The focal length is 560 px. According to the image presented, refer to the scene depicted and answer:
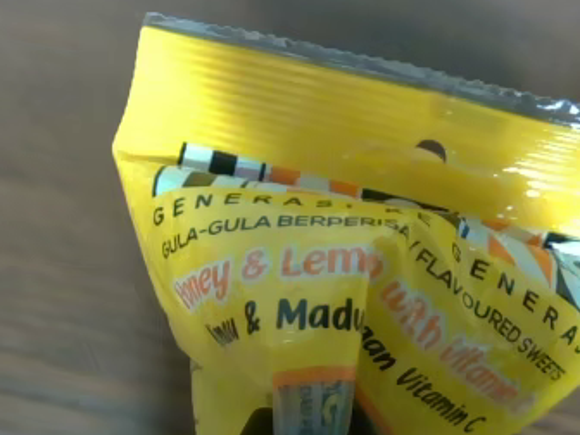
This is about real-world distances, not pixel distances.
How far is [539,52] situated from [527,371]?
132mm

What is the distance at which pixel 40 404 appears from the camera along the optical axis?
14.9cm

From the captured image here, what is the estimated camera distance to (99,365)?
15.2cm

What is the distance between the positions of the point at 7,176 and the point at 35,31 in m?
0.048

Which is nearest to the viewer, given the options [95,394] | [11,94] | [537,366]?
[537,366]

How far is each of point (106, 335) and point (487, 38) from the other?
0.507 feet

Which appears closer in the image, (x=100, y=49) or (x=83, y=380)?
(x=83, y=380)

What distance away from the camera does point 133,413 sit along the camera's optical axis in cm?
15.0

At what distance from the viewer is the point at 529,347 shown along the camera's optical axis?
0.099 metres

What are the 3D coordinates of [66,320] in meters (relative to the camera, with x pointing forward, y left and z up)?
(0.155, 0.062, -0.029)

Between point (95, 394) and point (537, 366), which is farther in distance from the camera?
point (95, 394)

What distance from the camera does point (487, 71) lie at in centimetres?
18.7

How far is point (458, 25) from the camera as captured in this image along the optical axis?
0.191 meters

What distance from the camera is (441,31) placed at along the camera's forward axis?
0.190 meters

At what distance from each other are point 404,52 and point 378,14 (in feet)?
0.053

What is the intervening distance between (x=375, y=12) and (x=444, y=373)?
0.133 m

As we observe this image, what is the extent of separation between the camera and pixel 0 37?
0.177 metres

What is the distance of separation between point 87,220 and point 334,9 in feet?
0.343

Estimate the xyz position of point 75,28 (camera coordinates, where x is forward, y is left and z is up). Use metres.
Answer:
(0.180, 0.068, 0.059)

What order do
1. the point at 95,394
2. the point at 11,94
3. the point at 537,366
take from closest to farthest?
the point at 537,366 → the point at 95,394 → the point at 11,94

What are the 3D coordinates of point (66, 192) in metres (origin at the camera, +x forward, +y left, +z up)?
(0.165, 0.065, 0.007)

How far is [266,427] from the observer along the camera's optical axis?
0.082 meters
